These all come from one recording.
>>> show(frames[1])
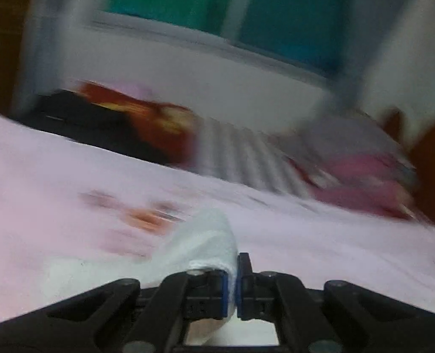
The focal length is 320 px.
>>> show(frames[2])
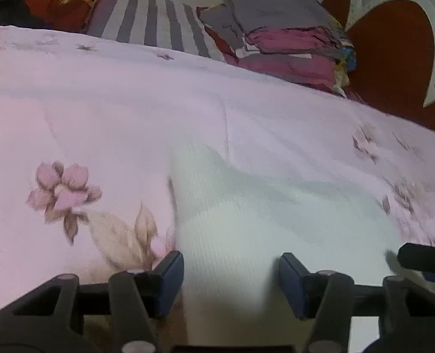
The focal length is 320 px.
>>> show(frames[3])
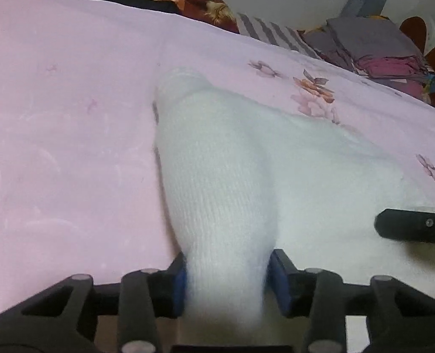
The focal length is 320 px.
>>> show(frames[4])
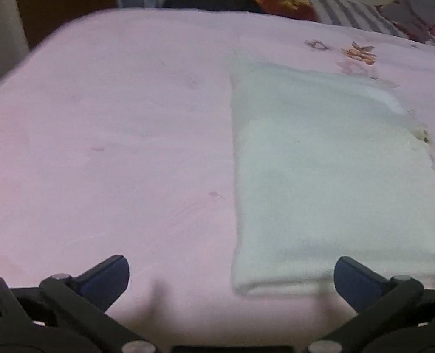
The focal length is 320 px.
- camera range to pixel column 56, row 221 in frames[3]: 0.16 metres
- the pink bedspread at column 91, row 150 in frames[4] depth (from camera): 0.32 metres
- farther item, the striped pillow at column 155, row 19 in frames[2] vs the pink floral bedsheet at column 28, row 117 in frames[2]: the striped pillow
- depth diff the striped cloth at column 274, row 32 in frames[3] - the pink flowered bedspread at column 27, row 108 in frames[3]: 1.36 metres
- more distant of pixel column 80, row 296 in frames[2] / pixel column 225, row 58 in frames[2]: pixel column 225, row 58 in frames[2]
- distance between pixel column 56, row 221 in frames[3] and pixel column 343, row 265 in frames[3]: 0.17 metres
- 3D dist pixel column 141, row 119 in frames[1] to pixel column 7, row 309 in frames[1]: 1.09 metres
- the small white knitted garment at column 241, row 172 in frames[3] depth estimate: 0.17 metres
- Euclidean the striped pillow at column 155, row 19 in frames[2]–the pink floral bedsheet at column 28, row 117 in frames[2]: 1.21 metres
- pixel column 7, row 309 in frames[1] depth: 0.20 metres
